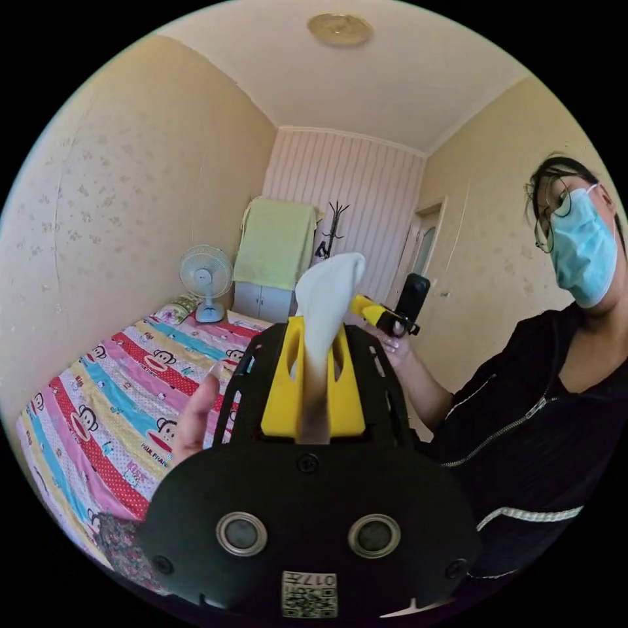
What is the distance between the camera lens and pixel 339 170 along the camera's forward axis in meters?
2.160

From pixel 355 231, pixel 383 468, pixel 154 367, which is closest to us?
pixel 383 468

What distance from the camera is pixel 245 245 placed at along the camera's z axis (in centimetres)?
232.3

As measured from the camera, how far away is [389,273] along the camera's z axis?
2.697 m

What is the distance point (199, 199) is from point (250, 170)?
970 millimetres

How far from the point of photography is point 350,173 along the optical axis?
216.3 cm

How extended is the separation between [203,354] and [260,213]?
6.518ft

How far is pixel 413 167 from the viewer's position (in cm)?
201.1

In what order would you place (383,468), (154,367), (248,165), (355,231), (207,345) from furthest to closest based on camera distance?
1. (355,231)
2. (248,165)
3. (207,345)
4. (154,367)
5. (383,468)

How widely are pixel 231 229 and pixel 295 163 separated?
1416mm

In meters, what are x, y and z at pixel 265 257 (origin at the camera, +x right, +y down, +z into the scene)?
(-0.684, -0.859, 2.359)

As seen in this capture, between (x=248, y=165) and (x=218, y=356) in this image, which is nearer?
(x=218, y=356)

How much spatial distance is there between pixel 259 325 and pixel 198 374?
714 millimetres

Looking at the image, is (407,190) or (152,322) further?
(407,190)

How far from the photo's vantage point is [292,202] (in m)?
2.162

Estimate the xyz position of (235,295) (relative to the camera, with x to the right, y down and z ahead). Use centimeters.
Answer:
(-118.2, -37.4, 252.3)

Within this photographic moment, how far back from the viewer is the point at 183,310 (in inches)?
56.07

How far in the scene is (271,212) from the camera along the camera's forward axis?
218.8 centimetres

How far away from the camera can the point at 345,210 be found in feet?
7.789

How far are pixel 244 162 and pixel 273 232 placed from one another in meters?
1.037

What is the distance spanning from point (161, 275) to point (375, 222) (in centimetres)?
273.0

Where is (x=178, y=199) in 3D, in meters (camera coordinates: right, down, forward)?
(-1.228, -1.075, 1.147)

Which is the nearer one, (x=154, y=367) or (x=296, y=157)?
(x=154, y=367)
